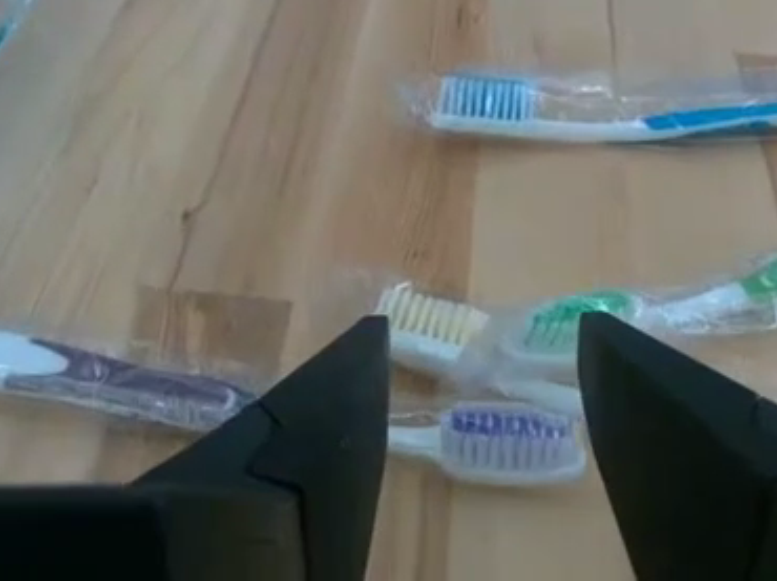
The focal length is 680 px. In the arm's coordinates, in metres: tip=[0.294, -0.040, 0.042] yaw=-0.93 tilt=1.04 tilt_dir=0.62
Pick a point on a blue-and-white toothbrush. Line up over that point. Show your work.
Blue-and-white toothbrush: at (488, 105)
Going straight down, the gripper lands at: (471, 432)
Offset right in the picture: about 0.008 m
Offset up in the picture: about 0.095 m
Picture right, in the arm's axes = (cos(yaw), sin(yaw)) = (cos(-0.93), sin(-0.93)) = (0.598, -0.802)
Picture up, in the arm's axes = (-sin(yaw), cos(yaw)) = (0.802, 0.598)
Move = offset right * picture right + offset up * picture up = 0.008 * (0.598, -0.802) + 0.095 * (0.802, 0.598) = (0.081, 0.050) m
Goal = tip + move = (0.294, -0.040) + (0.081, 0.050) = (0.375, 0.010) m
Distance to move = sqrt(0.081^2 + 0.050^2) = 0.095 m
Lined up to begin with (within 0.02 m)? 0.095 >= 0.02, so no
